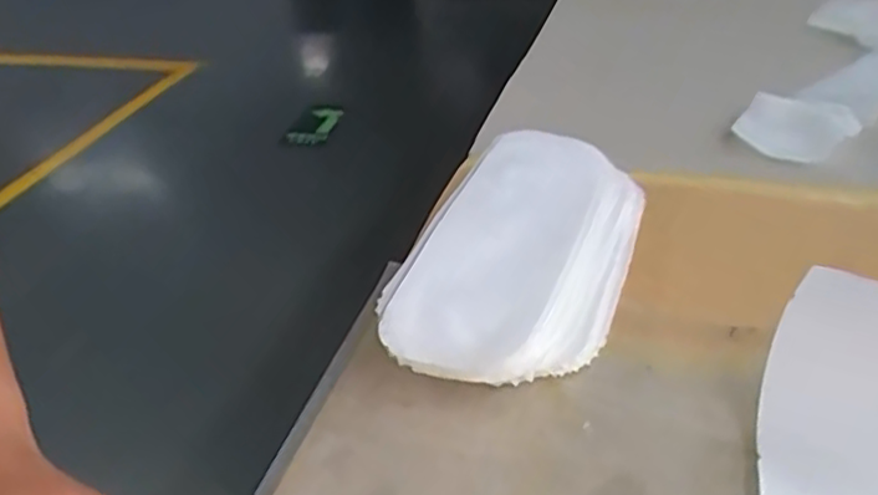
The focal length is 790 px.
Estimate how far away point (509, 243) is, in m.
0.384
